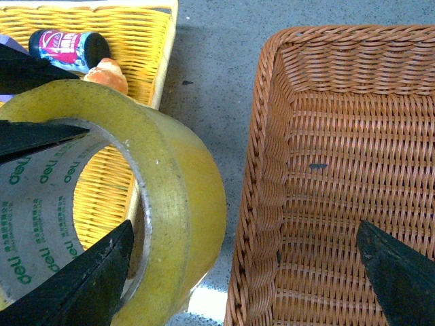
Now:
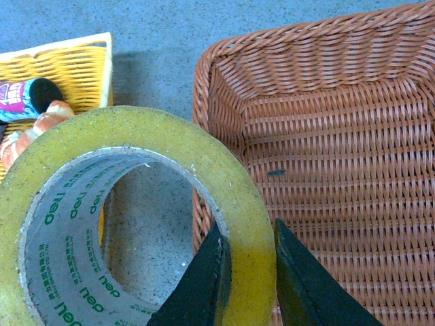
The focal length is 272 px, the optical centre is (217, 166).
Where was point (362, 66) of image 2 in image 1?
[419, 78]
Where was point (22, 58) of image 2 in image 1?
[81, 10]
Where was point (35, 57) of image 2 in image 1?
[94, 11]
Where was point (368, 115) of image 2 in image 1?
[416, 127]
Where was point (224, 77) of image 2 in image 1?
[284, 65]
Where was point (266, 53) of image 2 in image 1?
[331, 49]
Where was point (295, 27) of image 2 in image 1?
[367, 28]
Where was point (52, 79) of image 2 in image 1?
[105, 37]
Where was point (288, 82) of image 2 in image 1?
[342, 81]
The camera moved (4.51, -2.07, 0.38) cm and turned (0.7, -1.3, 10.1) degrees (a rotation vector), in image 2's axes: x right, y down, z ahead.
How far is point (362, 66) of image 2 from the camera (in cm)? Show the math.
In image 1: (419, 78)
Lens distortion: small
With the camera's turn undone = (419, 78) rotated by (-0.7, 1.3, -10.1) degrees = (409, 45)
Parallax in x = 409 − 362 = 47 px
Pixels from centre = 409 − 217 = 192 px
Depth = (focal length × move right − pixels from centre × move ahead) / parallax = (272 × 4.51 − 192 × 0.38) / 47 = (1226.72 − 72.96) / 47 = 1153.76 / 47 = 24.5 cm
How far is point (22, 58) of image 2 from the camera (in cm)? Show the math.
In image 1: (81, 10)
Lens distortion: small
With the camera's turn undone = (81, 10) rotated by (-0.7, 1.3, -10.1) degrees = (65, 41)
Parallax in x = 65 − 22 = 43 px
Pixels from centre = 65 − 217 = -152 px
Depth = (focal length × move right − pixels from centre × move ahead) / parallax = (272 × 4.51 − (-152) × 0.38) / 43 = (1226.72 − (-57.76)) / 43 = 1284.48 / 43 = 29.9 cm
